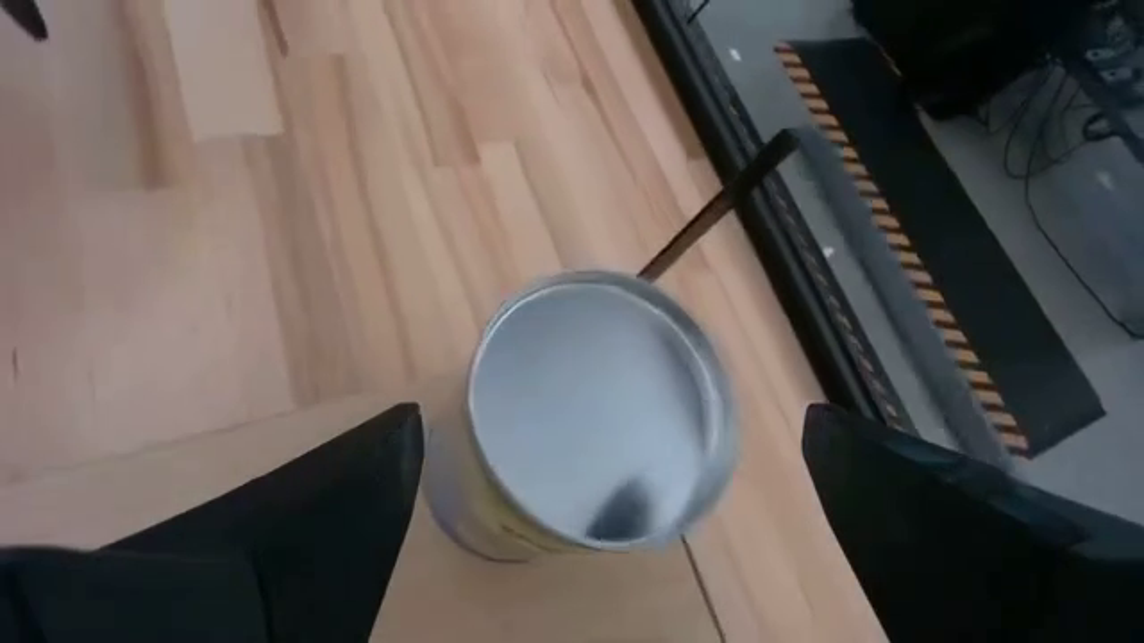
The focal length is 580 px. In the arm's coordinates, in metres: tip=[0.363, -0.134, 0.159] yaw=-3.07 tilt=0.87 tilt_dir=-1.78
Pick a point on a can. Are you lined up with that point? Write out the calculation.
Can: at (599, 429)
Going straight down, the gripper lands at: (582, 453)
Error right in the picture ≈ 0.004 m
Error up in the picture ≈ 0.007 m
Picture right, in the arm's axes = (cos(yaw), sin(yaw)) = (cos(-3.07), sin(-3.07)) = (-0.997, -0.072)
Picture up, in the arm's axes = (-sin(yaw), cos(yaw)) = (0.072, -0.997)
Move = error right × picture right + error up × picture up = 0.004 × (-0.997, -0.072) + 0.007 × (0.072, -0.997) = (-0.003, -0.007) m
New position = tip + move = (0.363, -0.134) + (-0.003, -0.007) = (0.360, -0.141) m
Length of the move = √((-0.003)² + (-0.007)²) = 0.008 m
Lined up (within 0.02 m)? 0.008 < 0.02, so yes
